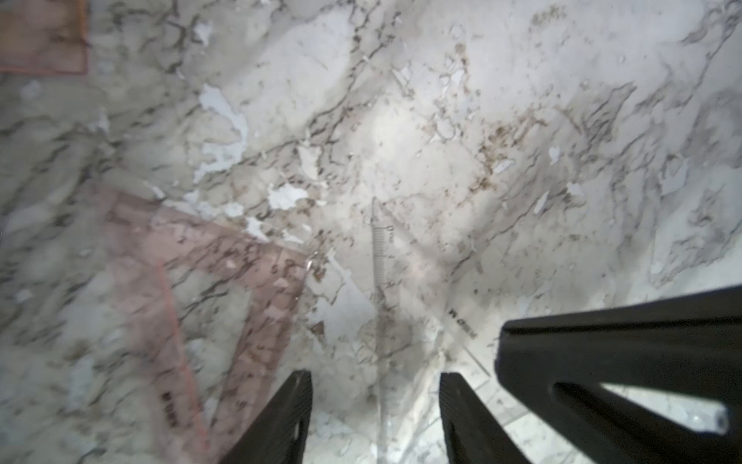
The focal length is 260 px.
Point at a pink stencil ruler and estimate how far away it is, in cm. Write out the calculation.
Position in the image: (158, 239)
Edges: (152, 410), (208, 222)
Span in the image = sqrt((208 - 152)^2 + (410 - 222)^2) = 196 px
Actual span: about 6.3 cm
Depth = focal length * actual span / span in the image = 260 * 6.3 / 196 = 8.4 cm
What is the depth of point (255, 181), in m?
0.091
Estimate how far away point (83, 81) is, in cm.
7.7
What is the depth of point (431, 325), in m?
0.112
